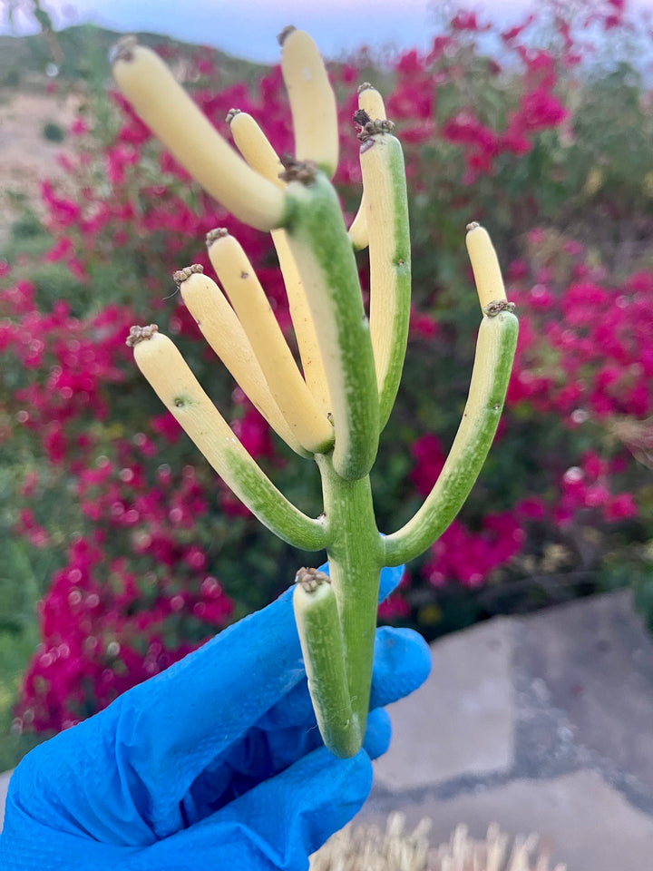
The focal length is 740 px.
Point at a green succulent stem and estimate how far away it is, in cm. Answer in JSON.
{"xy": [337, 319], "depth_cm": 18.4}
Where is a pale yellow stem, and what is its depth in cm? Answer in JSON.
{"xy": [287, 264], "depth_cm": 24.5}
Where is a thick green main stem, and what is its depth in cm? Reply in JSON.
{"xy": [354, 577], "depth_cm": 25.2}
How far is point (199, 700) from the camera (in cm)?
31.6
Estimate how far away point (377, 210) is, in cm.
20.9
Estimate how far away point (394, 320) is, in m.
0.227
